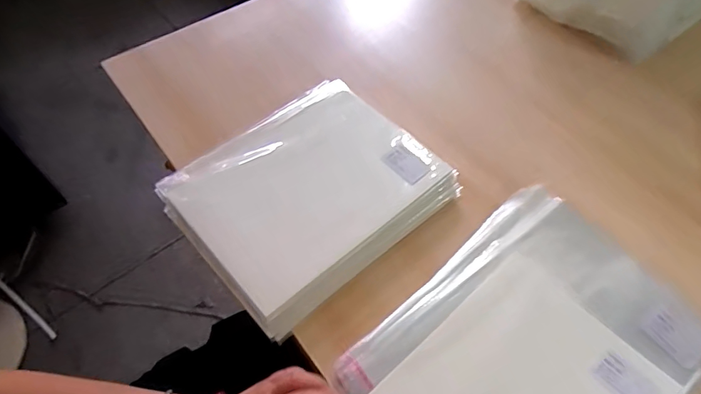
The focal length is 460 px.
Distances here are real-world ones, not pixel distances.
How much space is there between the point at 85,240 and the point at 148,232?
0.824 ft

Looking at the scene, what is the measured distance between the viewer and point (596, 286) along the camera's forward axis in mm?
504

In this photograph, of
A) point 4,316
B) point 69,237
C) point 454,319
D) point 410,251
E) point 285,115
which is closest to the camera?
point 454,319

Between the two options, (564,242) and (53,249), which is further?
(53,249)

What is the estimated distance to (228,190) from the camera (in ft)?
1.989

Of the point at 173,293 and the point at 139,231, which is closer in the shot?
the point at 173,293

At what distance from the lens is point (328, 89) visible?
690 millimetres

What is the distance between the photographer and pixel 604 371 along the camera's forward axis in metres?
0.467

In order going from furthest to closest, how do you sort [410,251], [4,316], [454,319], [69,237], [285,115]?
[69,237]
[4,316]
[285,115]
[410,251]
[454,319]

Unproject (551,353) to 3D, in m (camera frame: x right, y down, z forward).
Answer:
(0.209, 0.163, 0.476)

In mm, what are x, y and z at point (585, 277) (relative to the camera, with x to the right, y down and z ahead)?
(261, 90, 509)

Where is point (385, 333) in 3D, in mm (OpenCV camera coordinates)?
(37, 148, 496)

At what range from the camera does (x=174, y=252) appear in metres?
1.547

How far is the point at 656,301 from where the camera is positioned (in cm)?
49.7

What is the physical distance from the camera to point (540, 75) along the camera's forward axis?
2.742ft

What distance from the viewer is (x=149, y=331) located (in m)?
1.393

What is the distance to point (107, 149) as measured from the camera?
1871 mm

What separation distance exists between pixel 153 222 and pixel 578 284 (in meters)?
1.685

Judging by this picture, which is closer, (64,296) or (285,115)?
(285,115)

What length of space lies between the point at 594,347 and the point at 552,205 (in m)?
0.174

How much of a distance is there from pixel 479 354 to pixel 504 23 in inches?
25.28

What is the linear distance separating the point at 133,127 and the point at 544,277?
1752 mm
